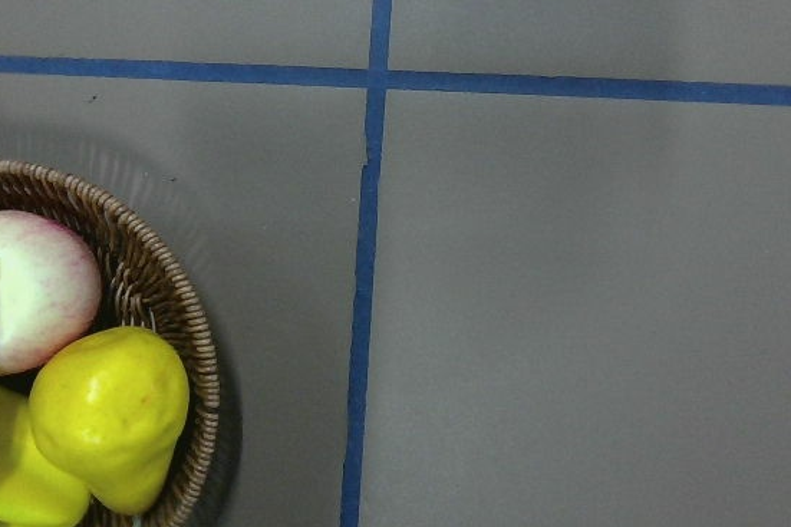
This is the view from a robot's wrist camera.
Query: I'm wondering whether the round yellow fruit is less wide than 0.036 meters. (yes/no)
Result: No.
